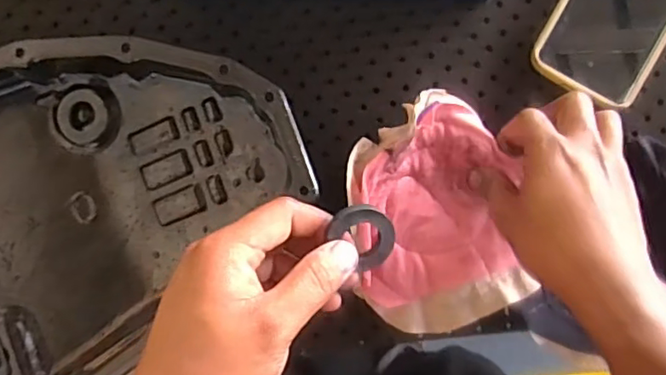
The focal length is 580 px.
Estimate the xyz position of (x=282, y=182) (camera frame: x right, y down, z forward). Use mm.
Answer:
(-34, -2, 406)

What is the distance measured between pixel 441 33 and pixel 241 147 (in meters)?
0.174

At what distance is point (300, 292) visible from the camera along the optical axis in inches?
10.98

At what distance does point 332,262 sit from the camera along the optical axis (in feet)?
0.975

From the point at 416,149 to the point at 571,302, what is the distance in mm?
154

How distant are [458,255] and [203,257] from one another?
0.208 meters

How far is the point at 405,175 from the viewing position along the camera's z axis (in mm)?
424

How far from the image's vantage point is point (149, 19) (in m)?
0.456

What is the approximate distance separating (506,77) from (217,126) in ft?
0.717

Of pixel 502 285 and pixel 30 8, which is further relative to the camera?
pixel 30 8

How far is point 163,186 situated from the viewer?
43.0cm

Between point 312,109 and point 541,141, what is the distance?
0.171 m

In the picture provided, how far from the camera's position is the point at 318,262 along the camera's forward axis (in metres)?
0.289

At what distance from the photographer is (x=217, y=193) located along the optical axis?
0.423 metres

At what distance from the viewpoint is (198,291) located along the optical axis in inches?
10.56

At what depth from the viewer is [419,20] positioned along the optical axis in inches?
17.51

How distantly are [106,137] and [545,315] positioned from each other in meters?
0.347

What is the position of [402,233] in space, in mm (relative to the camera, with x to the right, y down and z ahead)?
(51, 34, 421)

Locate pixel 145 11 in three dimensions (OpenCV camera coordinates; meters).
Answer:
(-0.142, -0.133, 0.456)
